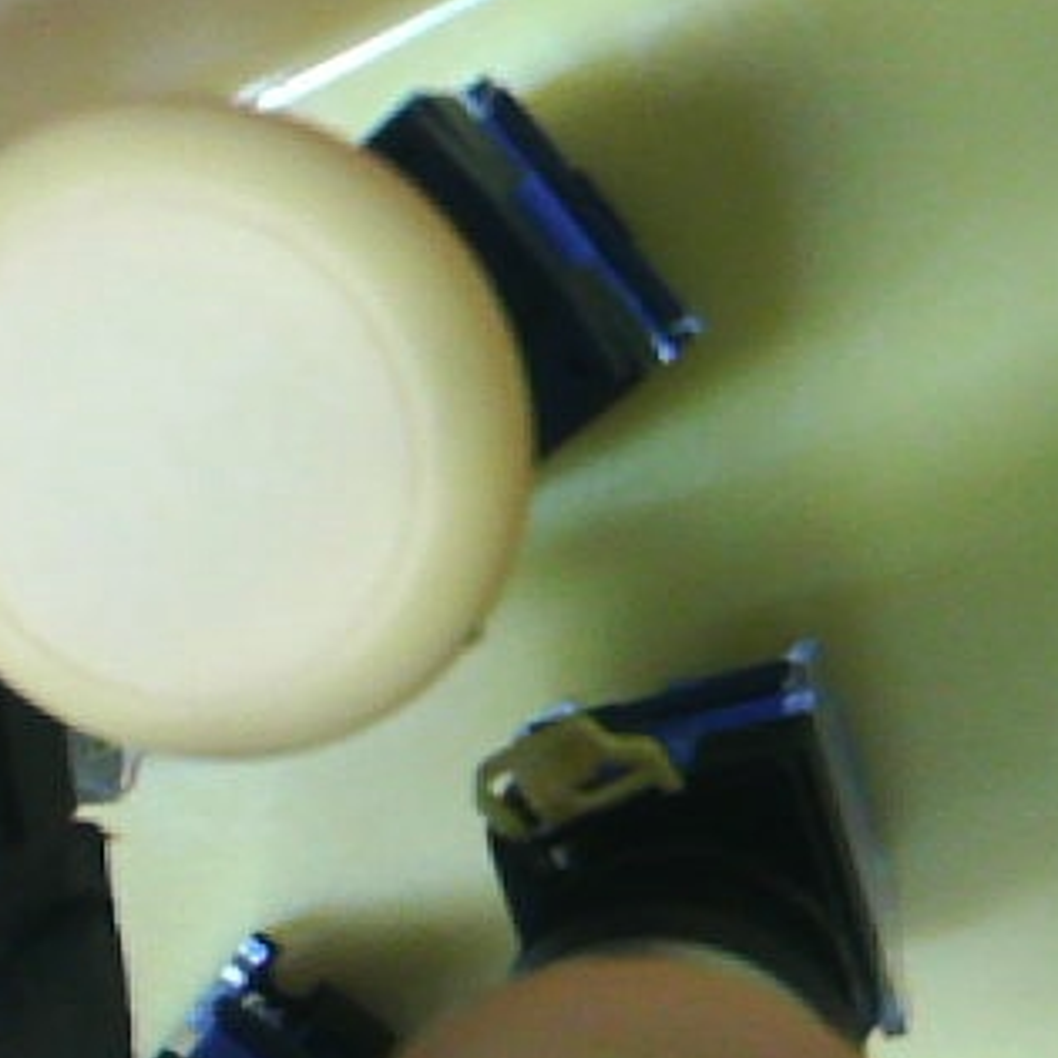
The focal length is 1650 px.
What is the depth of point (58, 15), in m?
0.14
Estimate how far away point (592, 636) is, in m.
0.17
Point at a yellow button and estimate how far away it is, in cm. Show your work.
Pixel: (206, 434)
Opposite edges: (163, 745), (254, 114)
Apparent size = √((254 − 163)² + (745 − 114)²) = 638 px
Physical size ≈ 3.7 cm
Distance = focal length × physical size / apparent size = 1650 × 3.7 / 638 = 9.6 cm
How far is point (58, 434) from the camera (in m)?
0.09
